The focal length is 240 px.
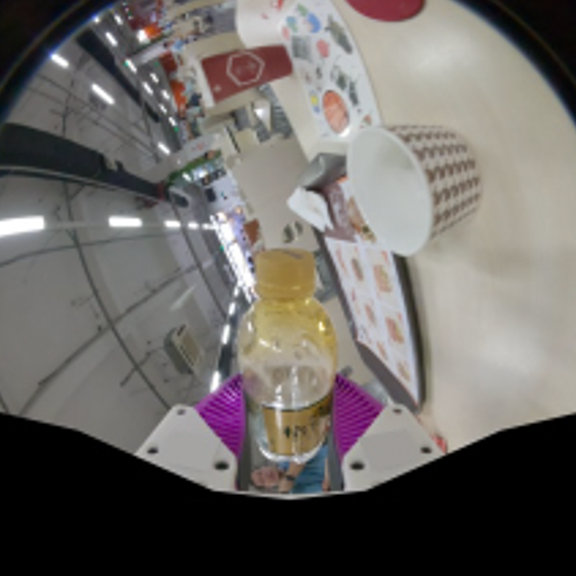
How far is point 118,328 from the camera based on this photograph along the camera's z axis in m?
3.25

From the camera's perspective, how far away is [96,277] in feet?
10.07

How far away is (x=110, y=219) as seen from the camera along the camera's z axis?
274.1 centimetres

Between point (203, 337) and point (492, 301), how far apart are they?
21.902 feet

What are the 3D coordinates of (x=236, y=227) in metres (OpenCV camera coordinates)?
(-1.596, -1.836, 7.048)

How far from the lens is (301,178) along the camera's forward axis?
1.152ft

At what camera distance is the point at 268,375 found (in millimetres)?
98

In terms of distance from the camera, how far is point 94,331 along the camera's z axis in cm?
263.0

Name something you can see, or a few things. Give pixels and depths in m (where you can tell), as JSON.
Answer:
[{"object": "bottle", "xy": [290, 361], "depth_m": 0.097}, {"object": "table", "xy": [500, 293]}, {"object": "white paper cup", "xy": [421, 176], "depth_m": 0.085}]

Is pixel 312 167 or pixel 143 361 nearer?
pixel 312 167

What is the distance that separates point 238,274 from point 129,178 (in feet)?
15.11

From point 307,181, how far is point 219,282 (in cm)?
791.8

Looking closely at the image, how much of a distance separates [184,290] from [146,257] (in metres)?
1.56

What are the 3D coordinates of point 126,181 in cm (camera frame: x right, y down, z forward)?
(-346.8, -225.2, 383.4)

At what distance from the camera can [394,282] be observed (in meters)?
0.27

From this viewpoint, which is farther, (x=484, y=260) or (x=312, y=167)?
(x=312, y=167)

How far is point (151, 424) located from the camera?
9.770 feet

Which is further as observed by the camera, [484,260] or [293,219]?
[293,219]
